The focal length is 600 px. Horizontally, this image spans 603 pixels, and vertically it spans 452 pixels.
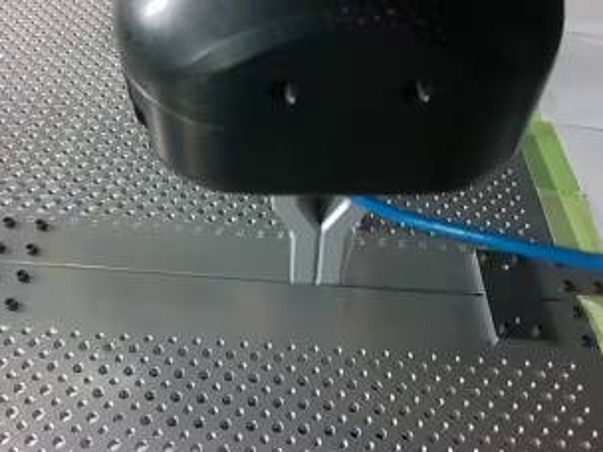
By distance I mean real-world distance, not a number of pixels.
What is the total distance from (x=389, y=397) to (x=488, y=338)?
11.2cm

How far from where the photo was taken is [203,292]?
1.741 feet

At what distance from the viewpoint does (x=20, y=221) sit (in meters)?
0.561

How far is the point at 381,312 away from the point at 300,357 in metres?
0.088

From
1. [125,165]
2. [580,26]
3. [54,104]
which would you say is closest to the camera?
[125,165]

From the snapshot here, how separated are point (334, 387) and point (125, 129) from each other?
0.369 meters

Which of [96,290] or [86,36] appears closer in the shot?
[96,290]

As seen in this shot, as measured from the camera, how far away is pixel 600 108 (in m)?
0.788

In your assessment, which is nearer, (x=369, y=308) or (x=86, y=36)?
(x=369, y=308)

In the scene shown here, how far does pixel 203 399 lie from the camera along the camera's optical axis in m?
0.469

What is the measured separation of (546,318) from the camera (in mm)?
553

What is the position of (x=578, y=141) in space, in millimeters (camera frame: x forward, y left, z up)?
(731, -324, 99)

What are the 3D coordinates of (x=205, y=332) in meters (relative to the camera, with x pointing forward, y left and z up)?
(0.504, 0.081, -0.090)

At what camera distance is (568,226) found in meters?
0.636

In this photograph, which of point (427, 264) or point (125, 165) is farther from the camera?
point (125, 165)

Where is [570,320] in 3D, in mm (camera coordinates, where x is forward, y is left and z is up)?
(555, -241, -85)

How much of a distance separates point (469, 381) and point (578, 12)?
71.2 centimetres

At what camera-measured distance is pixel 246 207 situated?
0.606 meters

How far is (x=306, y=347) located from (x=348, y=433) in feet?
0.258

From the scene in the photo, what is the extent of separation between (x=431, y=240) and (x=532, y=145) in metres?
0.211

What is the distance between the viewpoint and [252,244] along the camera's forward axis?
574mm

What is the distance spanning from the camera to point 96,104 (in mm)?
686

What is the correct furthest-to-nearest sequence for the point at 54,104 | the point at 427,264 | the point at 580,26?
1. the point at 580,26
2. the point at 54,104
3. the point at 427,264
